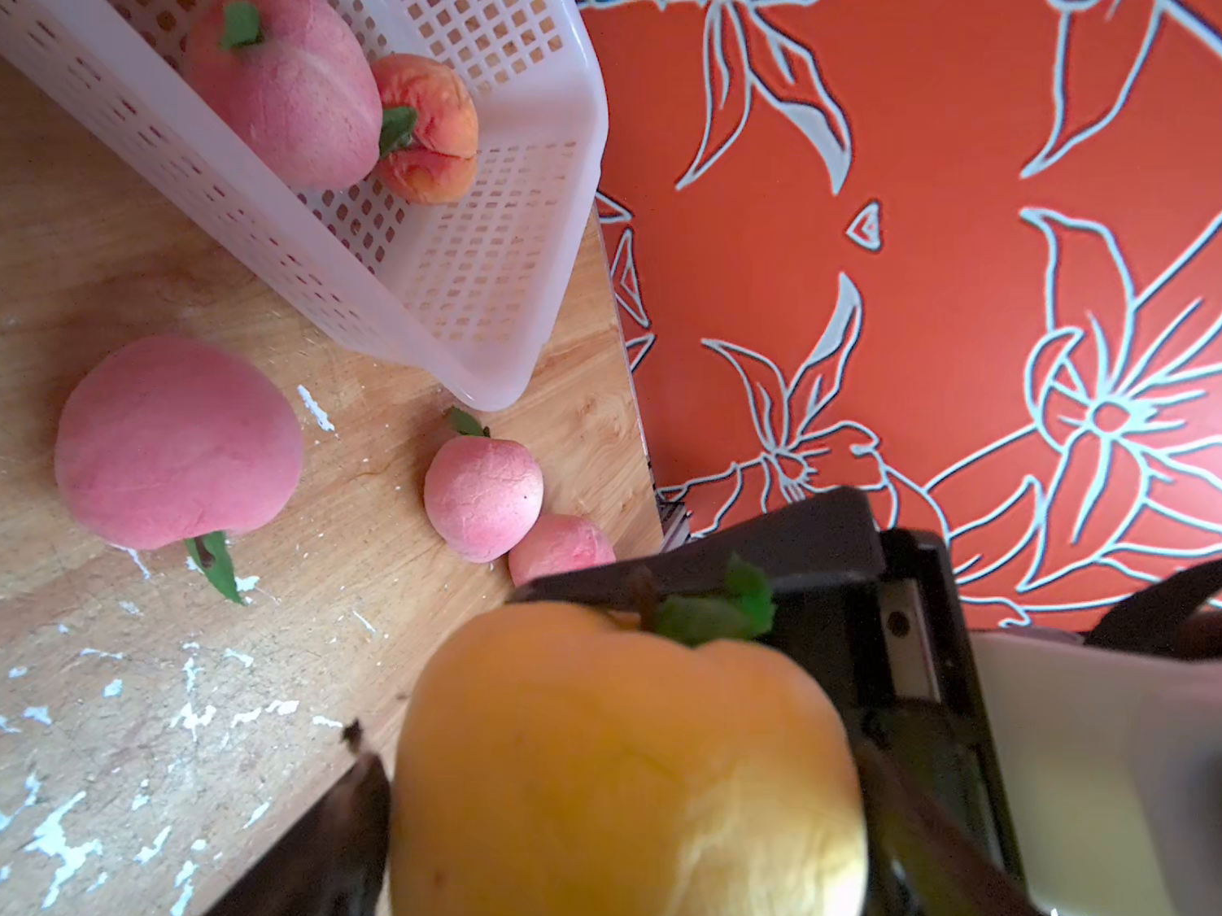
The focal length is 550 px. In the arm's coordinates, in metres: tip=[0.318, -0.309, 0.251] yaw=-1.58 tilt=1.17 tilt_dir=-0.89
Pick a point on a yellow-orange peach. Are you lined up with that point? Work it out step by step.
Yellow-orange peach: pixel (617, 787)
Going straight down, the gripper lands at: (67, 667)
Offset right in the picture ~ -0.024 m (as if seen from straight overhead; perspective puts the point's pixel right of the landing spot)
Offset up in the picture ~ 0.009 m (as if seen from straight overhead; perspective puts the point's pixel below the landing spot)
Picture right, in the arm's axes = (cos(yaw), sin(yaw)) = (cos(-1.58), sin(-1.58)) = (-0.009, -1.000)
Picture up, in the arm's axes = (-sin(yaw), cos(yaw)) = (1.000, -0.009)
Move = offset right * picture right + offset up * picture up = -0.024 * (-0.009, -1.000) + 0.009 * (1.000, -0.009) = (0.009, 0.024) m
Target = tip + move = (0.318, -0.309) + (0.009, 0.024) = (0.327, -0.285) m
Distance to move = sqrt(0.009**2 + 0.024**2) = 0.026 m
Lined up (within 0.02 m)? 0.026 >= 0.02, so no
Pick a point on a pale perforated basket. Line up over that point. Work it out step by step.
Pale perforated basket: pixel (471, 280)
Going straight down, the gripper lands at: (67, 667)
Offset right in the picture ~ 0.137 m
Offset up in the picture ~ 0.189 m
Picture right, in the arm's axes = (cos(yaw), sin(yaw)) = (cos(-1.58), sin(-1.58)) = (-0.009, -1.000)
Picture up, in the arm's axes = (-sin(yaw), cos(yaw)) = (1.000, -0.009)
Move = offset right * picture right + offset up * picture up = 0.137 * (-0.009, -1.000) + 0.189 * (1.000, -0.009) = (0.188, -0.139) m
Target = tip + move = (0.318, -0.309) + (0.188, -0.139) = (0.506, -0.448) m
Distance to move = sqrt(0.188**2 + (-0.139)**2) = 0.234 m
Already lined up (within 0.02 m)? 0.234 >= 0.02, so no
